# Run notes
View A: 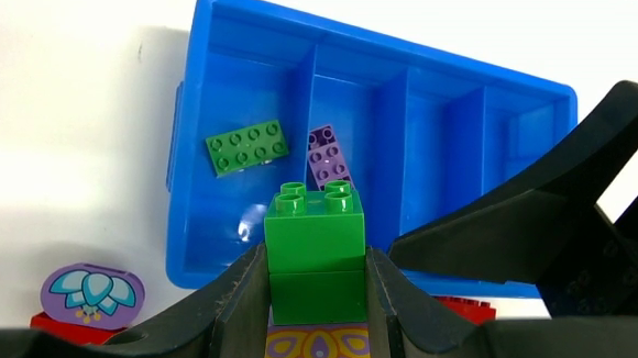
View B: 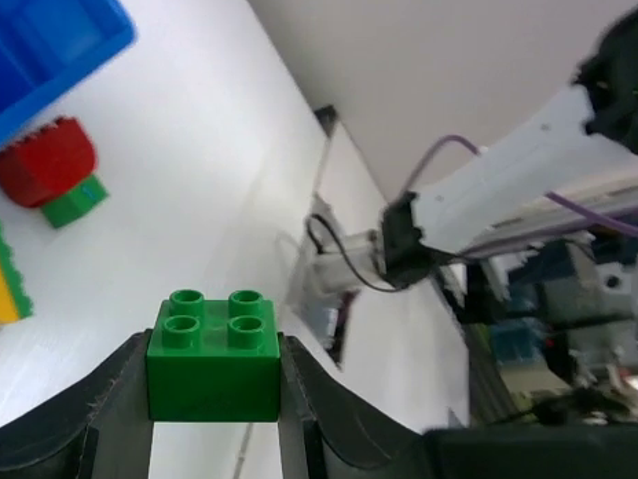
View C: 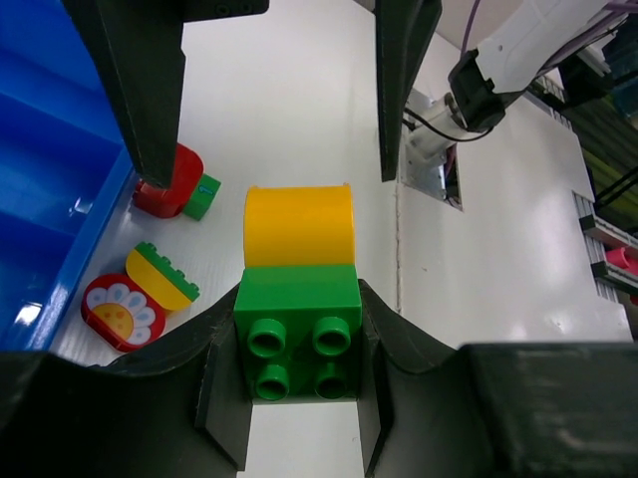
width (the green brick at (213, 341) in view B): 3 cm
